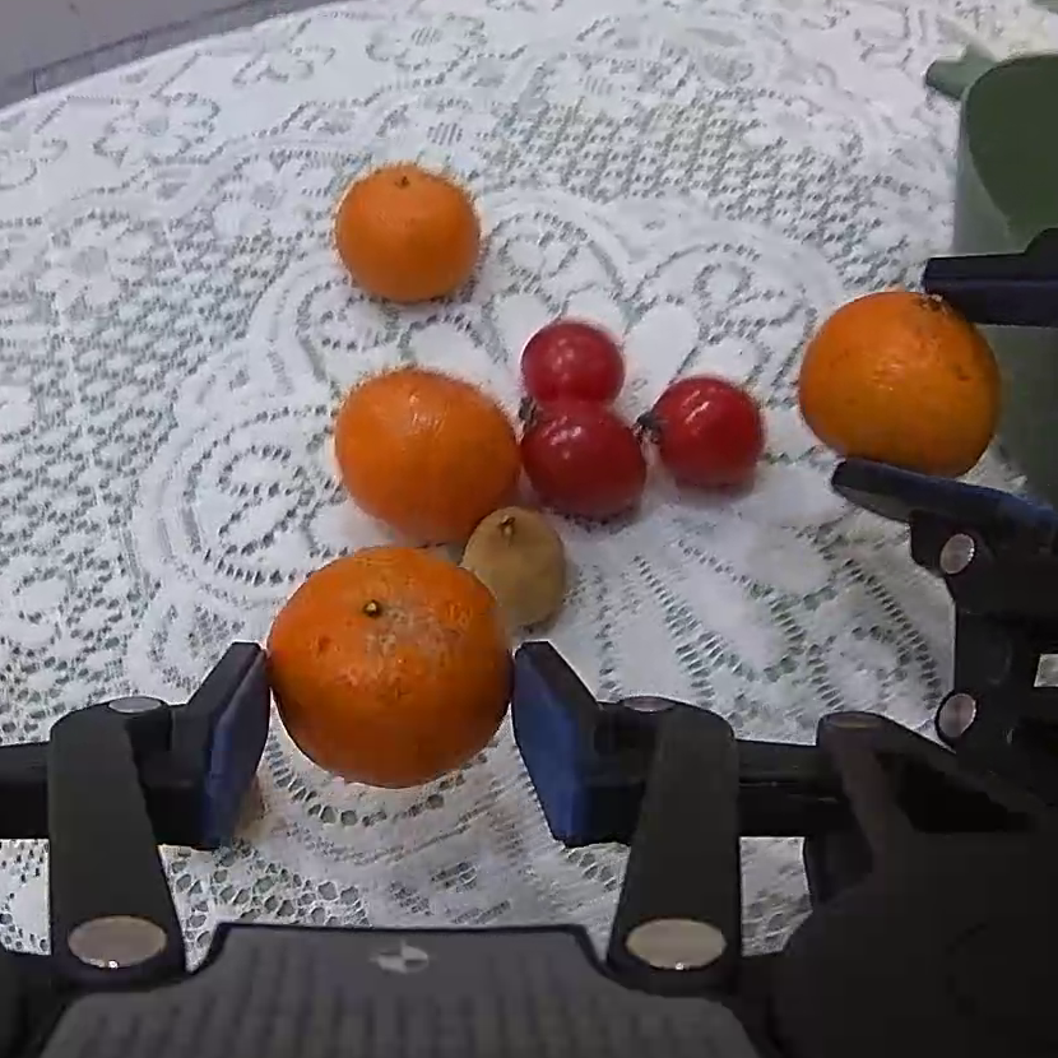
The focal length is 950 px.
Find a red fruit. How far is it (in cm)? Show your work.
Location: (583, 459)
Edges: (521, 459), (644, 459)
Size in the image = 644 - 521 = 123 px
Real size ≈ 3.2 cm
Distance = focal length * real size / size in the image = 950 * 3.2 / 123 = 24.7 cm
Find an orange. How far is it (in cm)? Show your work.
Location: (391, 644)
Edges: (361, 552), (418, 782)
Size in the image = sqrt((418 - 361)^2 + (782 - 552)^2) = 237 px
Real size ≈ 3.9 cm
Distance = focal length * real size / size in the image = 950 * 3.9 / 237 = 15.6 cm
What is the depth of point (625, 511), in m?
0.245
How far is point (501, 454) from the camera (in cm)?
23.2
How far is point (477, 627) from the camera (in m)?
0.149
